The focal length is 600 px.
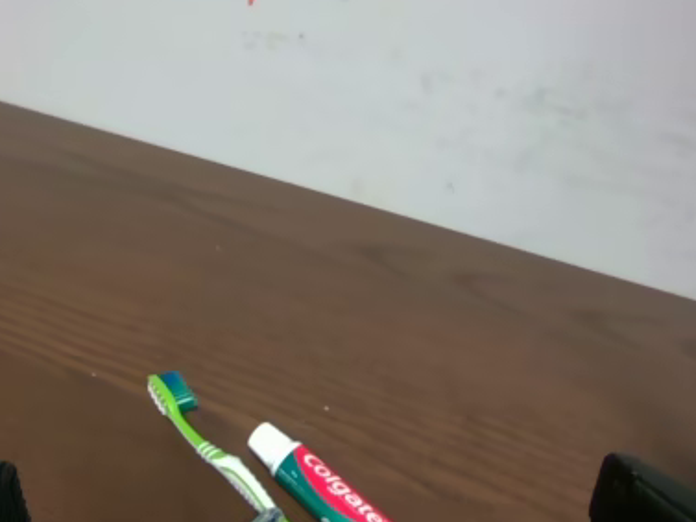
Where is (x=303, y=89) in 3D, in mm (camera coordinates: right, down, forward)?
(-44, -167, 586)

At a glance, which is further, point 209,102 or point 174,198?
point 209,102

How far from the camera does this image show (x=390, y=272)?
1.705 feet

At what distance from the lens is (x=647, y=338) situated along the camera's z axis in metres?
0.53

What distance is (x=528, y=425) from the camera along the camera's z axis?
1.287 ft

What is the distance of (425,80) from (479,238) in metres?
0.17

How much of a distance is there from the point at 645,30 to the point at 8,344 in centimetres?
54.1

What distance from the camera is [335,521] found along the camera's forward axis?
0.27 metres

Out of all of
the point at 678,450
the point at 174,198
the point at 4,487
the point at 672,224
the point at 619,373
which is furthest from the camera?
the point at 672,224

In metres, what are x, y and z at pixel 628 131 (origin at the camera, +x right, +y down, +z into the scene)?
(0.250, -0.116, 0.564)

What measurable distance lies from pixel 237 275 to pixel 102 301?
10.6cm

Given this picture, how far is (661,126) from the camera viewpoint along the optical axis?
0.56 m

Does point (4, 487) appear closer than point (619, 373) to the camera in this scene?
Yes

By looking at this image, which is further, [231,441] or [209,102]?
[209,102]

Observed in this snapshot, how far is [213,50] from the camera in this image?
58.1 centimetres

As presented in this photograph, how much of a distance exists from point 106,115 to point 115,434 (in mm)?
434

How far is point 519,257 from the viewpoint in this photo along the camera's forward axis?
612 millimetres

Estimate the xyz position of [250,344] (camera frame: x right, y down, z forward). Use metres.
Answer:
(-0.065, 0.055, 0.390)

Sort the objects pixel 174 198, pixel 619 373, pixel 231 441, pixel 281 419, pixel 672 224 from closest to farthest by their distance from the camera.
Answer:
pixel 231 441 → pixel 281 419 → pixel 619 373 → pixel 174 198 → pixel 672 224

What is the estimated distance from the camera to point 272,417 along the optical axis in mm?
337

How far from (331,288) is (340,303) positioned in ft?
0.07

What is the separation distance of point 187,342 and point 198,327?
0.059 ft

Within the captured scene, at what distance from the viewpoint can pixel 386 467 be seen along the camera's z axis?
328 mm
